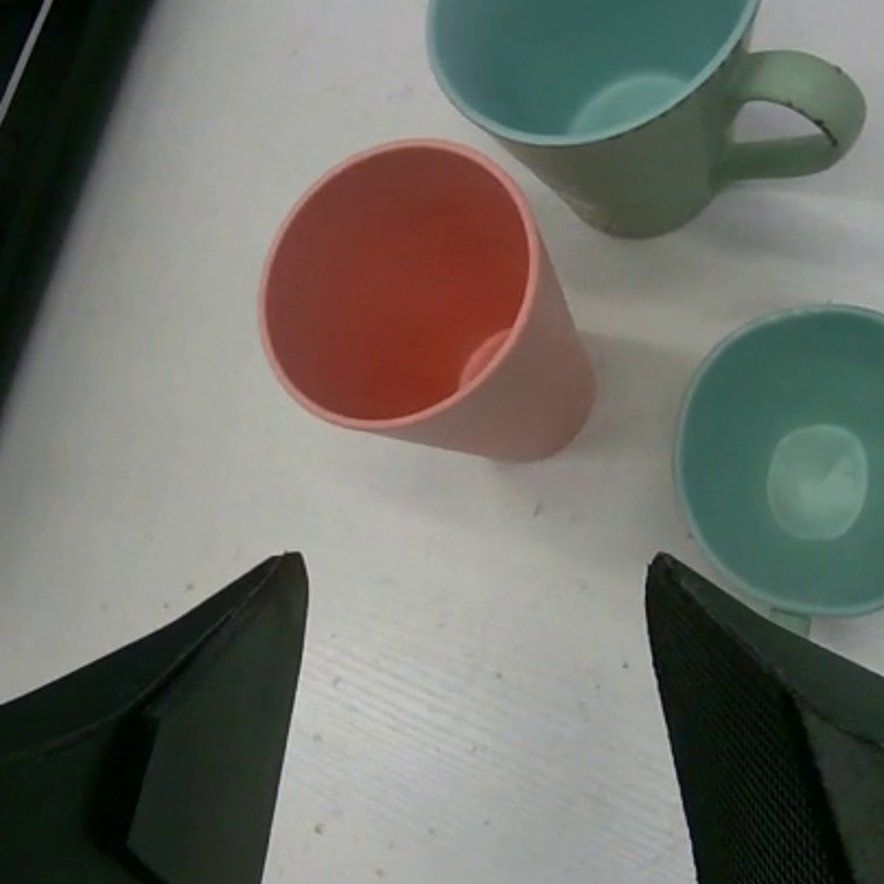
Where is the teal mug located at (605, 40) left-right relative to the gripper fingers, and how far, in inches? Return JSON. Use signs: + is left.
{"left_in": -2.0}
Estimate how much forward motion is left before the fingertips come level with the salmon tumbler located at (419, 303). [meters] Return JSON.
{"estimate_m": 0.163}
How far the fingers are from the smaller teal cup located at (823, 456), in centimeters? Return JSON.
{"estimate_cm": 20.4}
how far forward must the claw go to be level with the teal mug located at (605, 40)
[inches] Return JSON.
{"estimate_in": 10.1}
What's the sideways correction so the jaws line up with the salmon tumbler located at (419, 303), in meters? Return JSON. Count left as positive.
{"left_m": 0.021}
